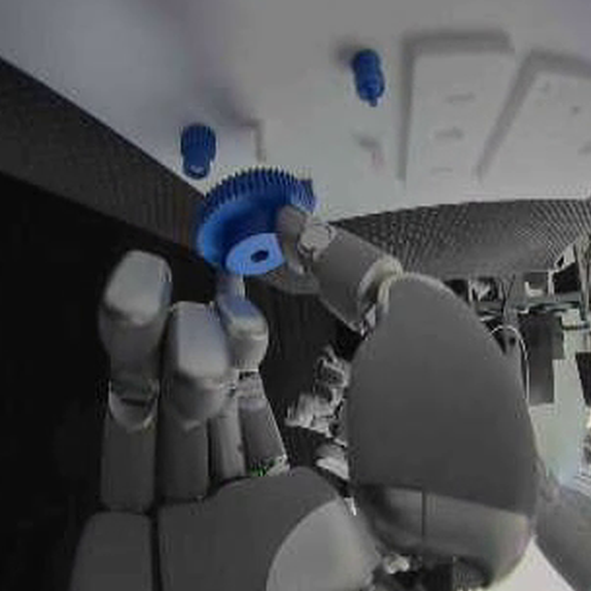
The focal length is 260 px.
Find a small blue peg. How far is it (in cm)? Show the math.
Pixel: (195, 150)
Edge pixels: (198, 123), (198, 179)
Size in the image = 179 - 123 = 56 px
Physical size ≈ 2.8 cm
Distance from the camera = focal length · physical size / size in the image = 260 · 2.8 / 56 = 13.0 cm
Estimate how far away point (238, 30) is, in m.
0.08
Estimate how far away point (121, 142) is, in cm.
13.9
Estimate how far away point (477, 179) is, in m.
0.18
